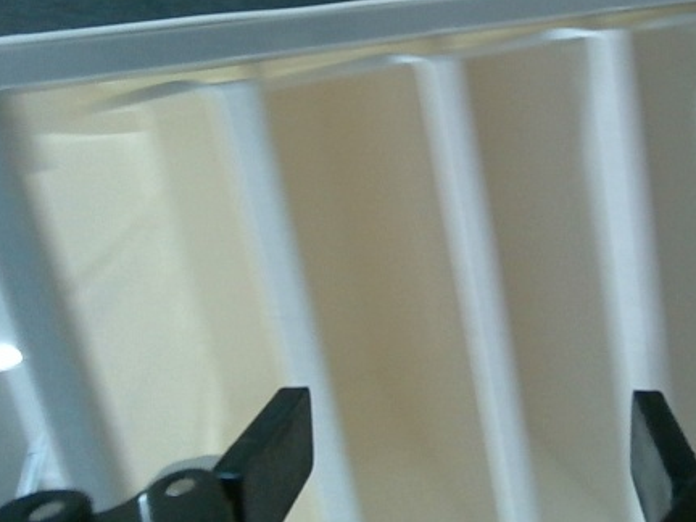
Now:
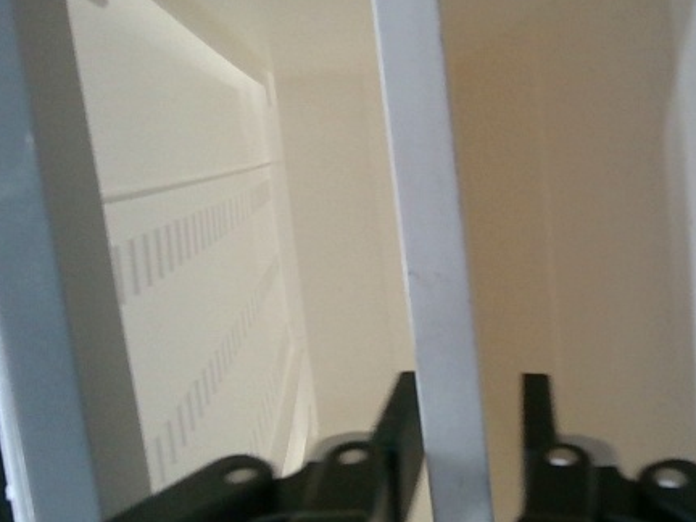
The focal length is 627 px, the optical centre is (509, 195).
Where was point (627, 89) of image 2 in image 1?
[420, 158]
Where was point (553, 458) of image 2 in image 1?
on the gripper
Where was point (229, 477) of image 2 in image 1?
on the gripper
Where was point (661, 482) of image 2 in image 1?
on the gripper
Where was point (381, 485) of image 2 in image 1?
on the gripper
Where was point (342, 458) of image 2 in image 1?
on the gripper
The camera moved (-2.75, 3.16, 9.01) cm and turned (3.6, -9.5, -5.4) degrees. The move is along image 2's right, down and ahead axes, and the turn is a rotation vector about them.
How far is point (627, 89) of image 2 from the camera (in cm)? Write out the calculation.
Same point in image 1: (420, 158)
Lens distortion: small
Corrected for the turn = (420, 158) rotated by (-3.6, 9.5, 5.4) degrees = (526, 194)
Shift in y = 194 - 89 = 105 px
Pixels from centre = 194 - 195 = -1 px
Depth = (focal length * move down - pixels from centre * move ahead) / shift = (627 * 3.16 - (-1) * 9.01) / 105 = (1981.32 - (-9.01)) / 105 = 1990.33 / 105 = 19.0 cm
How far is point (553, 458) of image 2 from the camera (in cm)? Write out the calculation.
Same point in image 1: it moves with the camera, so can't triangulate
Estimated depth ~ 11.9 cm
